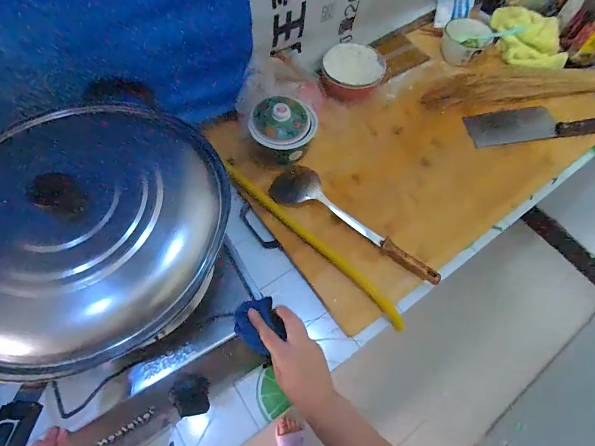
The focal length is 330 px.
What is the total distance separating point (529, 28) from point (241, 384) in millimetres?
1039

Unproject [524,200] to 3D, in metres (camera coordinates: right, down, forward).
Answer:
(0.474, -0.047, 0.690)

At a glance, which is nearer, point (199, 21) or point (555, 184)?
point (199, 21)

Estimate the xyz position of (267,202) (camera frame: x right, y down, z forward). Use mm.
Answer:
(-58, -38, 630)

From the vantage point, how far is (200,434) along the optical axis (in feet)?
1.598

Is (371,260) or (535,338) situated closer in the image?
(371,260)

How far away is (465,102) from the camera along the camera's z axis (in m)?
0.769

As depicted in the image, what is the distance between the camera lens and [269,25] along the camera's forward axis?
61.0 cm

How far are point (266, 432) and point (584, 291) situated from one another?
1.415 m

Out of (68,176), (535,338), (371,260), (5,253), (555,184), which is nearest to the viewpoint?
(5,253)

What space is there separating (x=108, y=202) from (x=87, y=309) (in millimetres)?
155

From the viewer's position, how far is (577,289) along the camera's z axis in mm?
1428

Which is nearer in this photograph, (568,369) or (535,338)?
(568,369)

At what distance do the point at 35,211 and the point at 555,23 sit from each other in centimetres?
114.9

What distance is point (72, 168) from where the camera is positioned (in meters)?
0.456

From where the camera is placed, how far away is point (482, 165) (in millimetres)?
724

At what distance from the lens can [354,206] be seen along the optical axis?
67.3cm

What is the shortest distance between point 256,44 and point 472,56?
53.0 centimetres

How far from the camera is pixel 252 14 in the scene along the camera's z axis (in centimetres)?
57.4

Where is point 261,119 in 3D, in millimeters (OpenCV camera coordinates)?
(-66, -190, 606)

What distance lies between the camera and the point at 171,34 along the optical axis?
0.513 metres

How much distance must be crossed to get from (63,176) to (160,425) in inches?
15.14

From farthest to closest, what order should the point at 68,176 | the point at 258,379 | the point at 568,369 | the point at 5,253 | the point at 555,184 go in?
the point at 568,369 > the point at 555,184 > the point at 258,379 > the point at 68,176 > the point at 5,253
